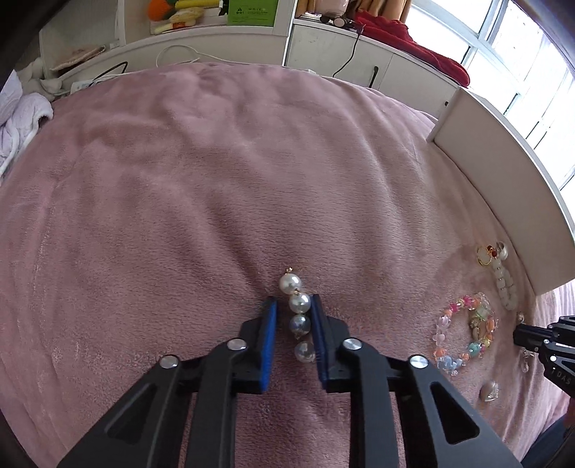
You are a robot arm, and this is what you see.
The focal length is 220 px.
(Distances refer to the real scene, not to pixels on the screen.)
The Euclidean distance from the spot at (280,105) to the spot at (401,174) measures 14.5 cm.
Measured from the camera, the spot at (460,357) sits behind the spot at (268,359) by 3.2 cm.
The spot at (173,76) appears at a camera distance of 21.4 cm.
